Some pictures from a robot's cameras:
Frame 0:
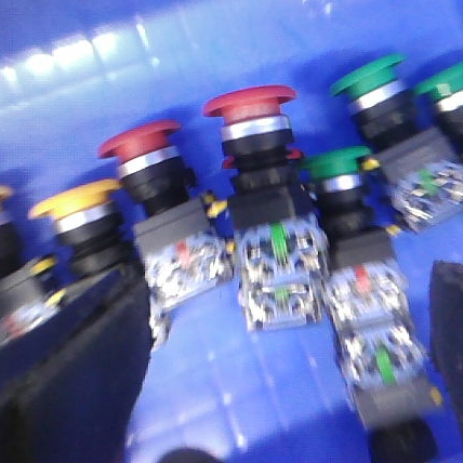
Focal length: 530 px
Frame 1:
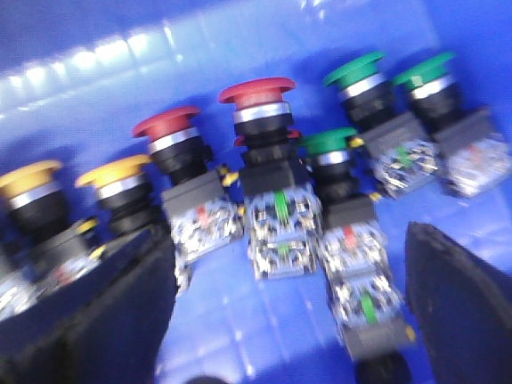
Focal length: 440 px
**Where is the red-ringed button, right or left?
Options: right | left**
left

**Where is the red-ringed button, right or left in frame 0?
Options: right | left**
left

